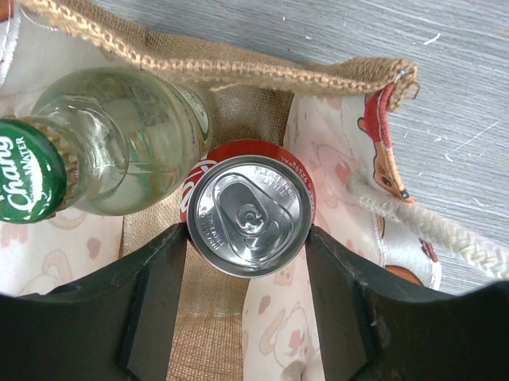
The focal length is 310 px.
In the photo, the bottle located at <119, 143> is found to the left of the gripper.
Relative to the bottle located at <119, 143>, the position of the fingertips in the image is lower.
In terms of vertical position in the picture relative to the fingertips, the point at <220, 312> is further down.
